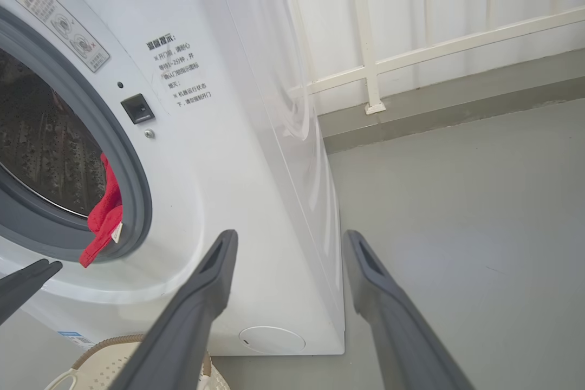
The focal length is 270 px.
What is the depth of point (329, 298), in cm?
34.8
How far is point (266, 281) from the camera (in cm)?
29.1
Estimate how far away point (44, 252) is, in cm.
34.4
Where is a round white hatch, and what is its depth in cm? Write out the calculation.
Pixel: (271, 340)
Opposite edges: (239, 340), (304, 340)
Size in the image = 304 - 239 = 65 px
Physical size ~ 9.8 cm
Depth = focal length * physical size / size in the image = 270 * 9.8 / 65 = 40.7 cm
